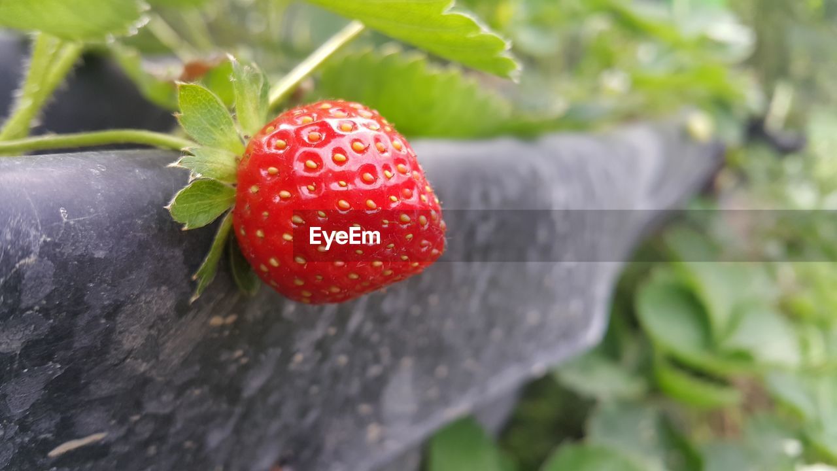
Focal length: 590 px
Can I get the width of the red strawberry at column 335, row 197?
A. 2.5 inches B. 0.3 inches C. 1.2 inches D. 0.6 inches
C
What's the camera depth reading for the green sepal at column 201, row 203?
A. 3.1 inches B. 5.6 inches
A
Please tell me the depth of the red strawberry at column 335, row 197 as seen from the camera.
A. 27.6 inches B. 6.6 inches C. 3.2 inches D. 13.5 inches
C
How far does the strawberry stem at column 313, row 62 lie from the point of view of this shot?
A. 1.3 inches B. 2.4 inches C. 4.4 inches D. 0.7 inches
C
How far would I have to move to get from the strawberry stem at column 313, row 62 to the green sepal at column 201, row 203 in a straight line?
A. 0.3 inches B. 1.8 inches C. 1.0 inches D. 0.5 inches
B
